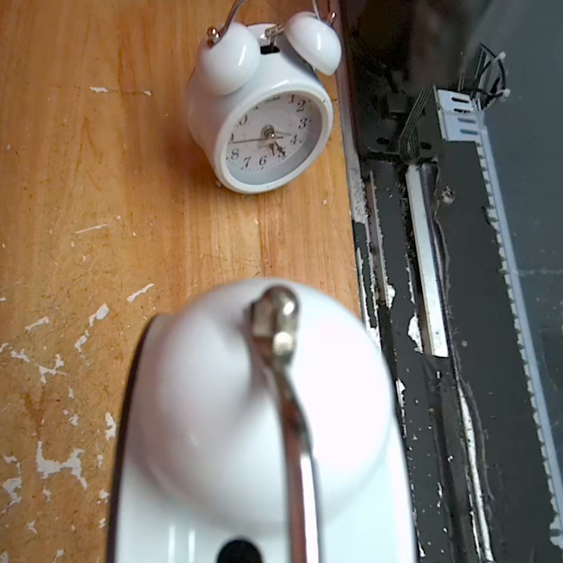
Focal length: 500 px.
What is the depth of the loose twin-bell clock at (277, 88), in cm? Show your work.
Real span ≈ 8.0 cm
Endpoints: (191, 78), (329, 95)
Span in pixels = √((329 − 191)² + (95 − 78)²) = 139 px
Distance = focal length × real span ÷ span in pixels = 500 × 8.0 ÷ 139 = 28.8 cm
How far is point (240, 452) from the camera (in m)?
0.06
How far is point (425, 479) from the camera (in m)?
0.32
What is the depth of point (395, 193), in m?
0.38
